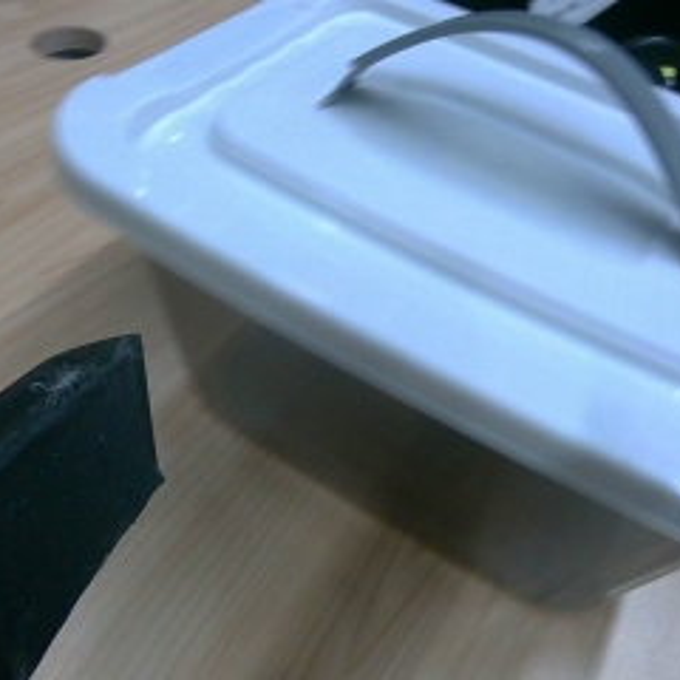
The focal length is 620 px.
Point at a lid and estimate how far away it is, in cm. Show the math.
Location: (446, 216)
Endpoints: (408, 399), (594, 39)
Apparent span = sqrt((594 - 408)^2 + (399 - 39)^2) = 405 px
Real span ≈ 10.9 cm
Depth = focal length * real span / apparent span = 620 * 10.9 / 405 = 16.7 cm
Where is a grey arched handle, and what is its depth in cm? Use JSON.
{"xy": [579, 41], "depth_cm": 16.6}
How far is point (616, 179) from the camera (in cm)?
19.7
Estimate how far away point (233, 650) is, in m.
0.21
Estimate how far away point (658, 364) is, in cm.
15.3
